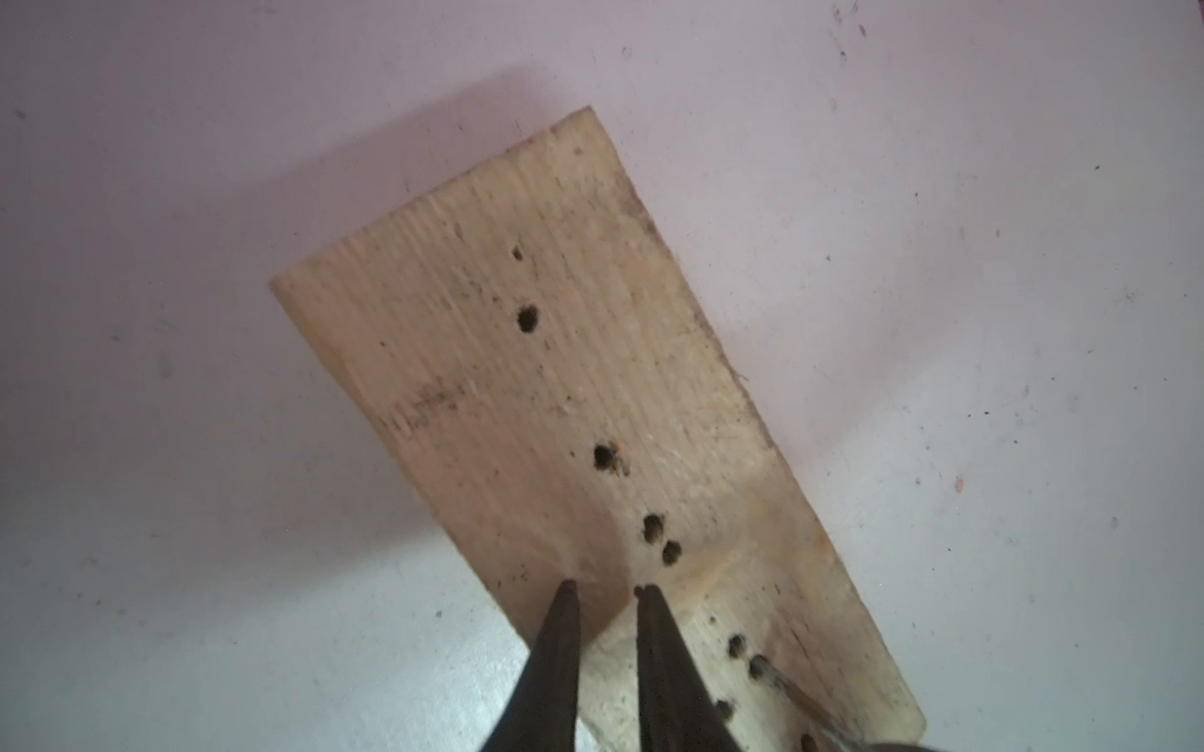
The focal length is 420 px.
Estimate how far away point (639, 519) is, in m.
0.106
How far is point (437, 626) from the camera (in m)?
0.127
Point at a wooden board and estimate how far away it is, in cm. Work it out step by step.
Position in the image: (495, 405)
Edges: (476, 573), (759, 418)
Span in pixels = √((759 - 476)² + (573 - 418)²) = 323 px
Real span ≈ 8.1 cm
Depth = focal length × real span / span in pixels = 420 × 8.1 / 323 = 10.5 cm
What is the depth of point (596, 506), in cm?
10.2
